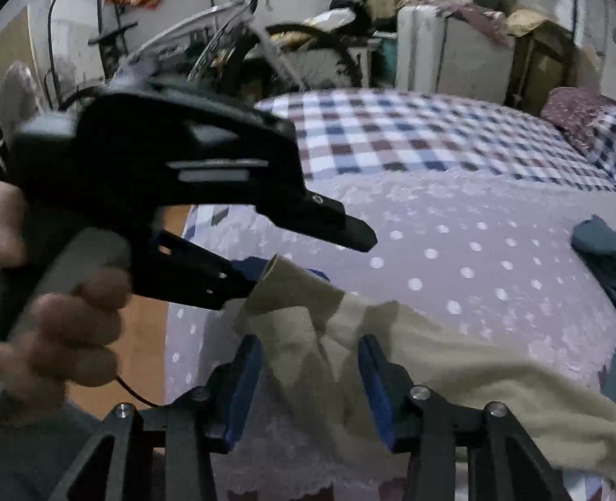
Prompt: Depth of pixel (300, 62) from the viewer? Report lengths in meters.
Response: ~0.99 m

Prompt: Give the depth of pixel (374, 224) relative to the camera. Report lengths in meters.
Response: ~0.19 m

Prompt: Between pixel (425, 58) and pixel (321, 271), what's closest to the camera?
Response: pixel (321, 271)

Prompt: Report the depth value at pixel (367, 261). Report lengths in meters.
Response: ~0.17 m

Prompt: Camera distance of pixel (435, 60)? Report lengths in meters.
Response: ~0.69 m

